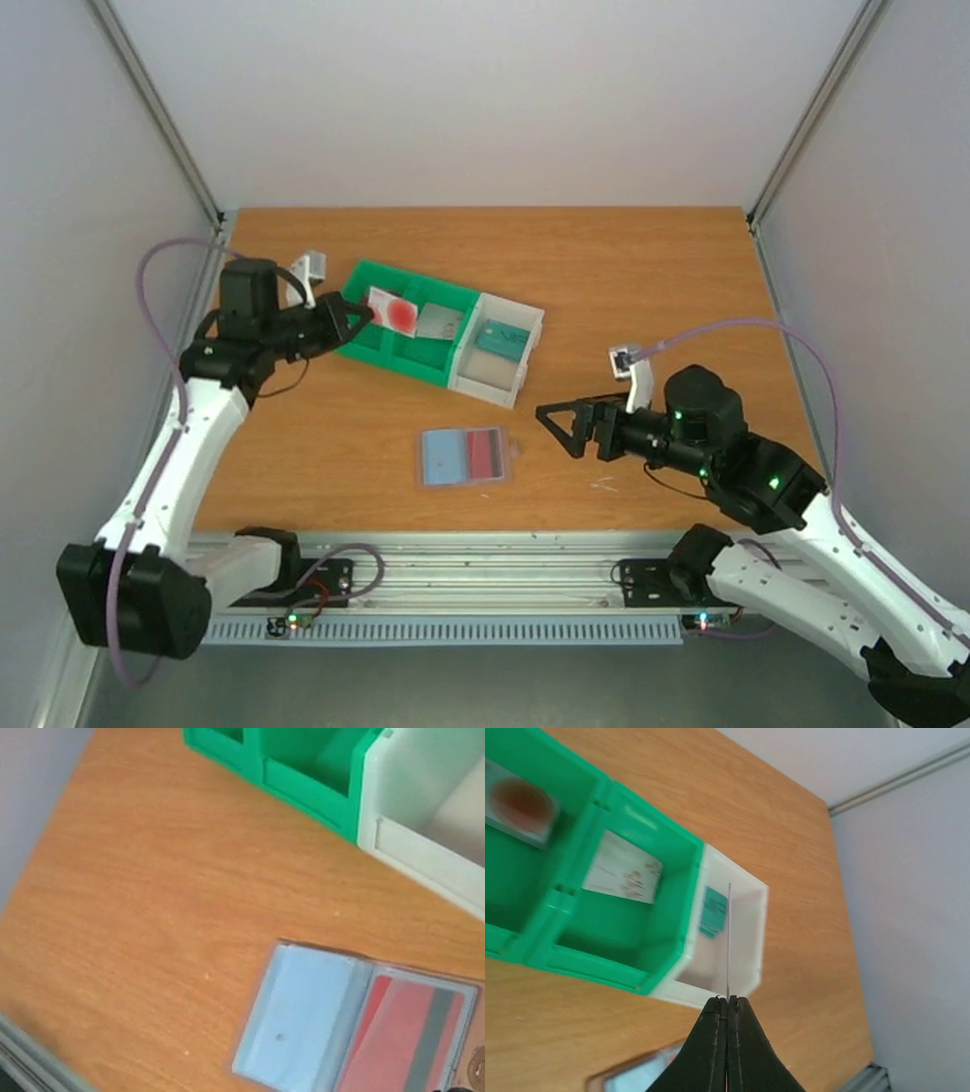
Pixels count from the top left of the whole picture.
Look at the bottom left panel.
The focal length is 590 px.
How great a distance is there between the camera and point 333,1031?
1.241 ft

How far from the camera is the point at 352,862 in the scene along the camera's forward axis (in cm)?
43.4

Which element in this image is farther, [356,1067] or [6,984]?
[6,984]

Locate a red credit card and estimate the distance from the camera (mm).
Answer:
(400, 1052), 352 mm

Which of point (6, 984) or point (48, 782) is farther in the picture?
point (48, 782)

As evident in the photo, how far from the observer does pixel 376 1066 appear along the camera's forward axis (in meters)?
0.356

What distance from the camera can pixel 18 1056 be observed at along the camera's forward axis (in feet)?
1.866

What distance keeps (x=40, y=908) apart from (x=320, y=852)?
1.166 feet

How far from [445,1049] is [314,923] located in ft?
0.415

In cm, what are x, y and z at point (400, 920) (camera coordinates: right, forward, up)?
(9.8, 39.4, -0.7)

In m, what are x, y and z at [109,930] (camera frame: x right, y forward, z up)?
(-0.129, 0.562, -0.020)

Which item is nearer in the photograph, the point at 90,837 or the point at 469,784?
the point at 469,784

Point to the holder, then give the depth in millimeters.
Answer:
(310, 1022), 389 millimeters

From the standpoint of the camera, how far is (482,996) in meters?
0.344

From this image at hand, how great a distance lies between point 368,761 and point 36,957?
1.377 feet

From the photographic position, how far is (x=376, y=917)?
15.92 inches

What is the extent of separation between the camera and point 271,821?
1.628 ft

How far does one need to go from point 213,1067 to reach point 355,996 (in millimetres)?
119

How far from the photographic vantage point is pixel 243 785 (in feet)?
1.753
